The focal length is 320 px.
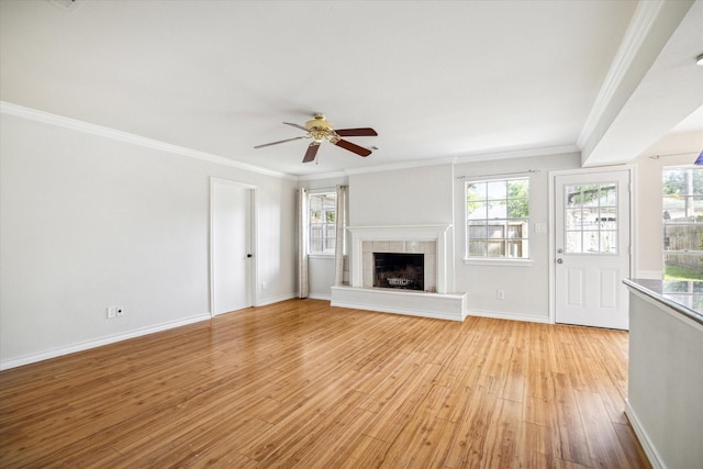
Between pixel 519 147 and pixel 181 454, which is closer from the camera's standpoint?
pixel 181 454

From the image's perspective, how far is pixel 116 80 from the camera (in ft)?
8.30

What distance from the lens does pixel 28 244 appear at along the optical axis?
311cm

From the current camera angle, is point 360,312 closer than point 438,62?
No

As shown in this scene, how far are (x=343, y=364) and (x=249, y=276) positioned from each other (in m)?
3.14

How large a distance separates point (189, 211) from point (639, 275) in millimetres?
6118

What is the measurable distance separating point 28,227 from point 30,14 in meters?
2.24

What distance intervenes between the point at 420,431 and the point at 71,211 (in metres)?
4.01

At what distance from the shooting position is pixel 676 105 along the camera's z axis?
2297mm

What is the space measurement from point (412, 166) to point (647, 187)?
307 cm

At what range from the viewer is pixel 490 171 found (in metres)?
4.86

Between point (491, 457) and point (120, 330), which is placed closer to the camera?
point (491, 457)

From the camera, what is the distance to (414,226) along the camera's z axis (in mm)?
5211

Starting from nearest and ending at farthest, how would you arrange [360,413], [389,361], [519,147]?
[360,413], [389,361], [519,147]

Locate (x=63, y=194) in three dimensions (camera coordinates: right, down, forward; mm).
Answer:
(-3048, -418, 3348)

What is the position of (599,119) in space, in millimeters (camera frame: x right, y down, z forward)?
(2464, -1147, 3150)

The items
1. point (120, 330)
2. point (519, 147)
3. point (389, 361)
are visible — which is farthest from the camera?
point (519, 147)

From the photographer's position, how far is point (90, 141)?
3566 mm

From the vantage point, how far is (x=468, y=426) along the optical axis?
2053 millimetres

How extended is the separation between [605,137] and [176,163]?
200 inches

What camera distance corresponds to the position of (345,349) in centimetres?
348

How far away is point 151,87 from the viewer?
2.65 meters

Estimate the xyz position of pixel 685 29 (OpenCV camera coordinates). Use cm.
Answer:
(152, -93, 144)
